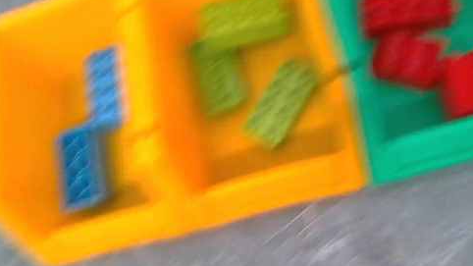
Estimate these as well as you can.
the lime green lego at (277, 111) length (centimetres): 7
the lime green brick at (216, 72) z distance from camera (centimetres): 30
